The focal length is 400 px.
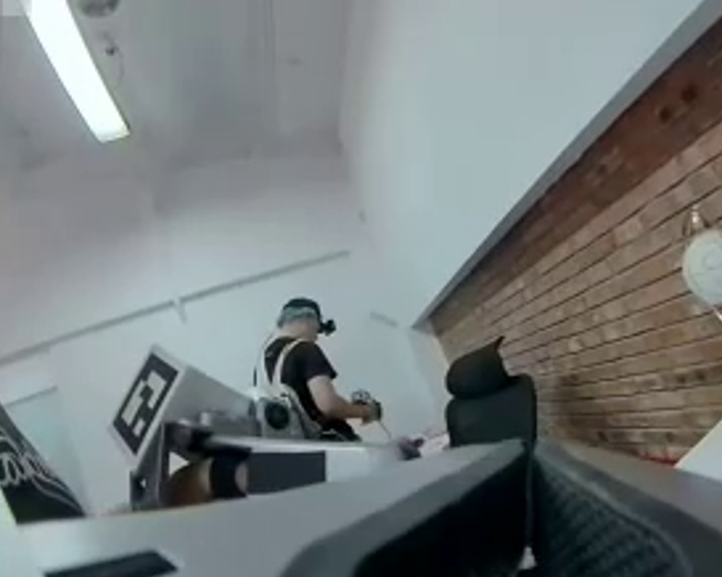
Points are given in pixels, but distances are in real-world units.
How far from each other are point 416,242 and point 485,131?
3.315ft

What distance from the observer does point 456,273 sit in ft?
5.701

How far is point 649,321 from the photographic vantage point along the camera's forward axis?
848mm

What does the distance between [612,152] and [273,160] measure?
294.9 cm

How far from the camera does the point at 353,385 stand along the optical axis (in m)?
2.865

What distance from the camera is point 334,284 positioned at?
3067mm

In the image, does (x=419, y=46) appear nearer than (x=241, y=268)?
Yes

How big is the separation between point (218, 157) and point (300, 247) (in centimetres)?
102.5

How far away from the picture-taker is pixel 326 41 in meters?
2.372

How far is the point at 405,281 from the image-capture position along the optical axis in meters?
2.532

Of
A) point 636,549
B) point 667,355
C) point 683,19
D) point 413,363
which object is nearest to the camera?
point 636,549

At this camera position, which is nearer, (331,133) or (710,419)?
(710,419)

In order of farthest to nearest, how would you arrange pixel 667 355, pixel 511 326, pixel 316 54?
pixel 316 54
pixel 511 326
pixel 667 355

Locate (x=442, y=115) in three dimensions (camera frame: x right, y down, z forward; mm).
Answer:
(267, -633, 1375)

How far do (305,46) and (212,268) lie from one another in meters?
1.655

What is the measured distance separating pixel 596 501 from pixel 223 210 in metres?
3.408

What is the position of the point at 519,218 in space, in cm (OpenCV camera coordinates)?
(51.5, -23.4, 124.7)

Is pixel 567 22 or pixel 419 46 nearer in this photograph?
pixel 567 22

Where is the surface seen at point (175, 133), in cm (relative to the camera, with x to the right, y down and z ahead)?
(-139.2, -105.9, 291.6)

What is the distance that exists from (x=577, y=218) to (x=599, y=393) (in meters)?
0.615

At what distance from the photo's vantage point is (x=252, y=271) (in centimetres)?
309.3

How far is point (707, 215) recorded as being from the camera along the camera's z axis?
59.3 centimetres

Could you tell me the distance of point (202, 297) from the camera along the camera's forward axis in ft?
9.969
